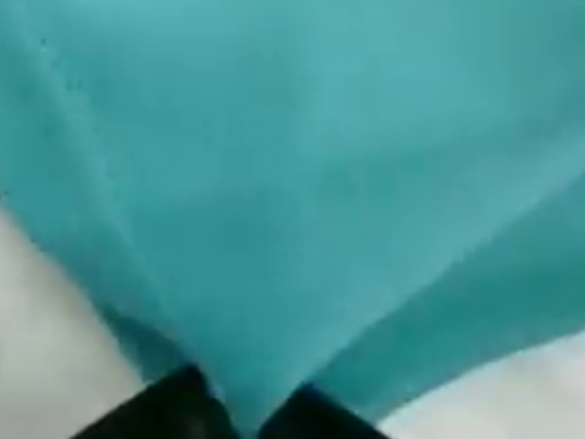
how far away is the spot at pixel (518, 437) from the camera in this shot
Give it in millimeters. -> about 129 millimeters
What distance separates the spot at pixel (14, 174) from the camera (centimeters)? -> about 12.0 centimeters
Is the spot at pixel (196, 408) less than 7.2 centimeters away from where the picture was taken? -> no
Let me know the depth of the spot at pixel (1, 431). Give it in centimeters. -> about 13.0 centimeters
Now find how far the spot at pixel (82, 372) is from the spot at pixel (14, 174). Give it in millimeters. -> about 26 millimeters
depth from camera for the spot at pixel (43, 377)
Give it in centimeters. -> about 12.7 centimeters
